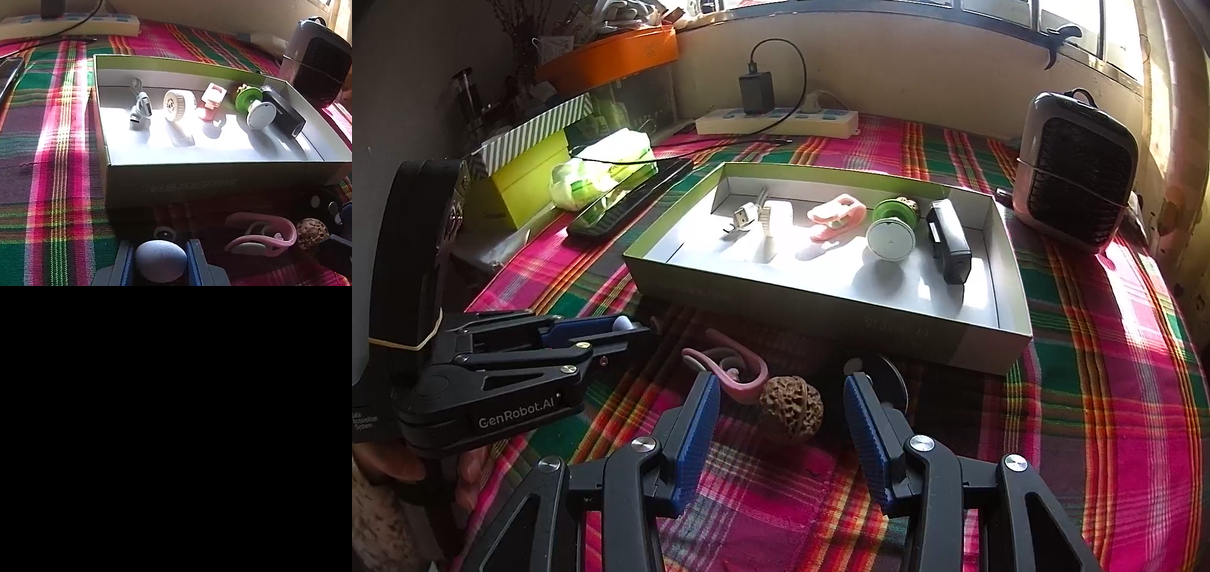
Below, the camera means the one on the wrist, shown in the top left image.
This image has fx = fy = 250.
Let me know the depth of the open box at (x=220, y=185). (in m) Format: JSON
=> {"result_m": 0.150}
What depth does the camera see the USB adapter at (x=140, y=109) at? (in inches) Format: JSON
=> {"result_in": 7.9}
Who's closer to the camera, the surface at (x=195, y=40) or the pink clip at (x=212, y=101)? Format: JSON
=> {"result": "pink clip at (x=212, y=101)"}
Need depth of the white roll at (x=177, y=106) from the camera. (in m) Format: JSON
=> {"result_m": 0.198}
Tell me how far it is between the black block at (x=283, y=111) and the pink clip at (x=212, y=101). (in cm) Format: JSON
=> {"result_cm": 9.0}
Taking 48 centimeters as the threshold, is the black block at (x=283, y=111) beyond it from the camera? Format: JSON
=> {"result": false}
